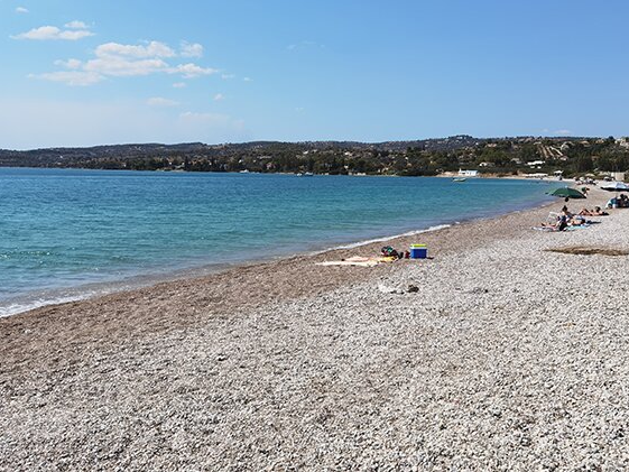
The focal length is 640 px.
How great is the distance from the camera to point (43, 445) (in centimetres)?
624

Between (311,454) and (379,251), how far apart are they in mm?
16547

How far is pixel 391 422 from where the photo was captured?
20.7 feet

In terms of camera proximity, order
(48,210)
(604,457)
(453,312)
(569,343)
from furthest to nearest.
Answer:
1. (48,210)
2. (453,312)
3. (569,343)
4. (604,457)

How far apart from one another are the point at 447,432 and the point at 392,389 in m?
1.36

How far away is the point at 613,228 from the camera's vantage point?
2646 cm

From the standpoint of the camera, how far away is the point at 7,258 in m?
22.0

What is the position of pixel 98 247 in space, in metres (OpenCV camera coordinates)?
(-8.59, 0.45, 25.49)

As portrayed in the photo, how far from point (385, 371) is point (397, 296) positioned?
4.88 metres

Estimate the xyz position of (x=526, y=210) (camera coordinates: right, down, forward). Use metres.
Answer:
(15.56, -1.89, 46.65)

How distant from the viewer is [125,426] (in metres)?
6.57

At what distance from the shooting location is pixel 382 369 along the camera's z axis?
8.04m

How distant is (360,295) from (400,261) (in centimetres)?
576

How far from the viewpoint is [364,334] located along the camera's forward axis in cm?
978

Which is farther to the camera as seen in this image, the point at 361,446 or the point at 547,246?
the point at 547,246

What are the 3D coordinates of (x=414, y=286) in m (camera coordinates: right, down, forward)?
(2.14, 1.08, 13.66)

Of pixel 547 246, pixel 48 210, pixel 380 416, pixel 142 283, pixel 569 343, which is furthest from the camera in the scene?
pixel 48 210

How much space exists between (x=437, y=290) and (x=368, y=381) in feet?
19.3

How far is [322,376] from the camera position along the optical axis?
784cm

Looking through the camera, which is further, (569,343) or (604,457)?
(569,343)

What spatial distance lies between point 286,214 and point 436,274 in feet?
92.7

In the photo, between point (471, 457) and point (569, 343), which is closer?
point (471, 457)

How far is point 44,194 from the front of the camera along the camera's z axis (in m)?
75.2
